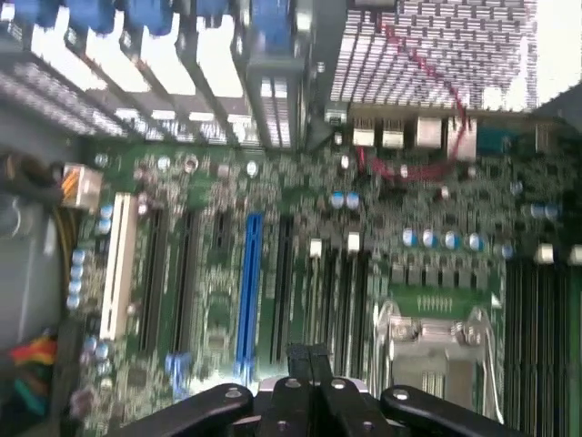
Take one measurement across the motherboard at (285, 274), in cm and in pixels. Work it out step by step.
Real size: about 27.4 cm
Edges: (71, 282), (507, 266)
Size in pixels = sqrt((507 - 71)^2 + (282 - 266)^2) = 436 px
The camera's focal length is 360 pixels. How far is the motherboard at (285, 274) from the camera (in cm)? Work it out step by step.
Depth = focal length * real size / size in pixels = 360 * 27.4 / 436 = 22.6 cm
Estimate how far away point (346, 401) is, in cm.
9.1
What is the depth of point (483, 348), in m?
0.214
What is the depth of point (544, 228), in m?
0.226
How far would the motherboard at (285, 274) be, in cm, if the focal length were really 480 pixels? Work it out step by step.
Depth = focal length * real size / size in pixels = 480 * 27.4 / 436 = 30.2 cm
